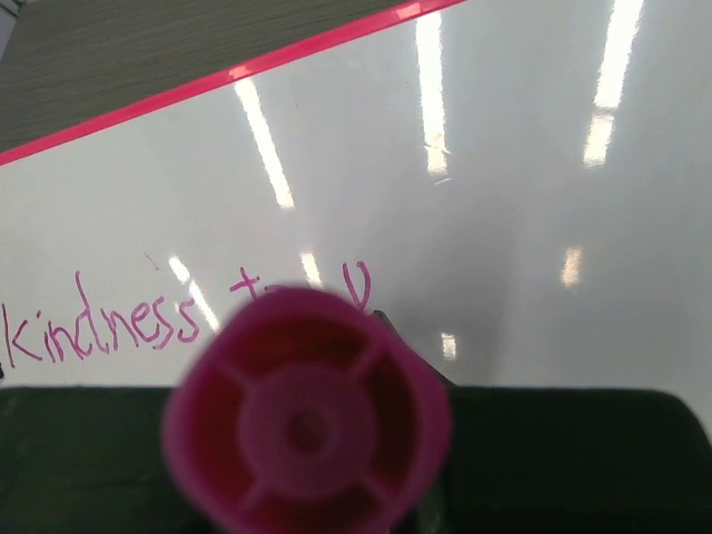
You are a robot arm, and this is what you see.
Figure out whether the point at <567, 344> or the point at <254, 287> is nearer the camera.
That's the point at <567, 344>.
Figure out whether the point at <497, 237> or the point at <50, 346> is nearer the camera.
That's the point at <497, 237>.
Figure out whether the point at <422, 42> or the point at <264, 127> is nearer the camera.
That's the point at <422, 42>.
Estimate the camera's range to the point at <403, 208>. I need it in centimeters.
Approximately 16.3 centimeters.
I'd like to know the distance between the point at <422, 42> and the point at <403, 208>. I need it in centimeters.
Approximately 5.6 centimeters.
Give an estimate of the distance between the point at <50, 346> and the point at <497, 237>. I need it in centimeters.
roughly 25.4 centimeters
